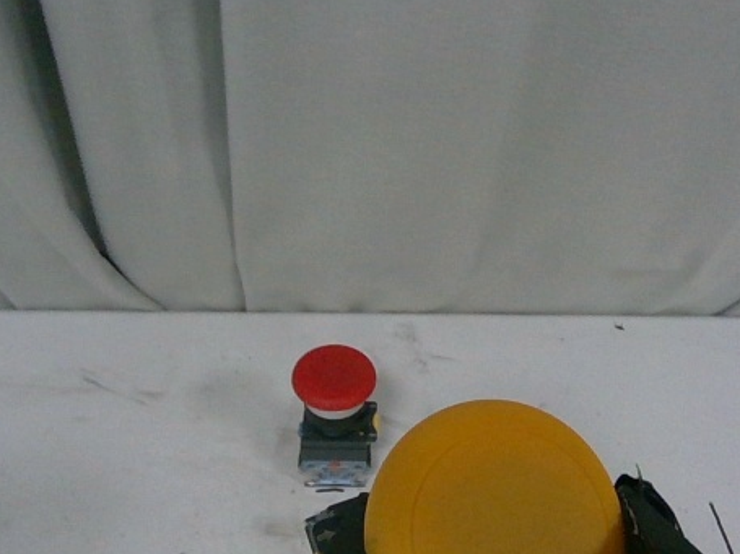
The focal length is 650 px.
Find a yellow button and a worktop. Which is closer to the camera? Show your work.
Yellow button: at (498, 541), depth ≈ 8.4 cm
Worktop: at (90, 497), depth ≈ 32.7 cm
Depths: 8.4 < 32.7
Closer to the camera: yellow button
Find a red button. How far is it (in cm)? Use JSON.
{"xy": [334, 402], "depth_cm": 29.0}
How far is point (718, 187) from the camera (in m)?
0.348
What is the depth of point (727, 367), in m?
0.428
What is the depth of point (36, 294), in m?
0.391
